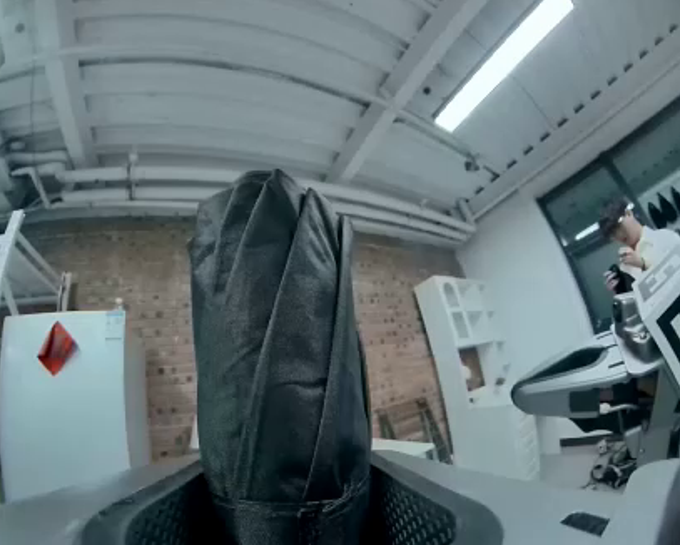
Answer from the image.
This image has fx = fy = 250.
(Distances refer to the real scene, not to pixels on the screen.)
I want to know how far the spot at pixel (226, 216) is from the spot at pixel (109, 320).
0.965 m
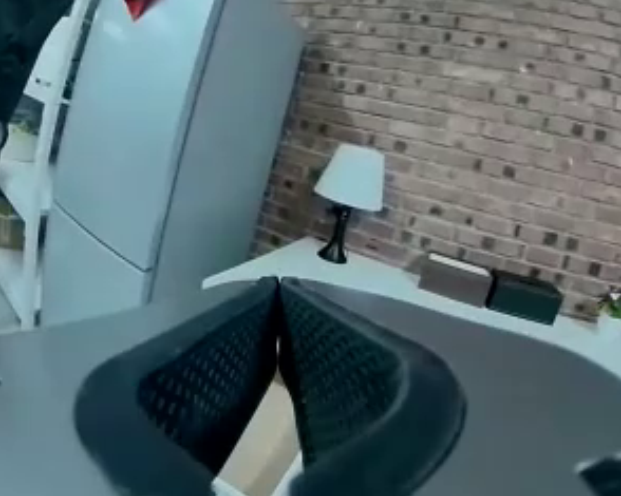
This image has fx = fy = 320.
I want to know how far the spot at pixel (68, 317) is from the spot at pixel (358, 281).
0.913 m
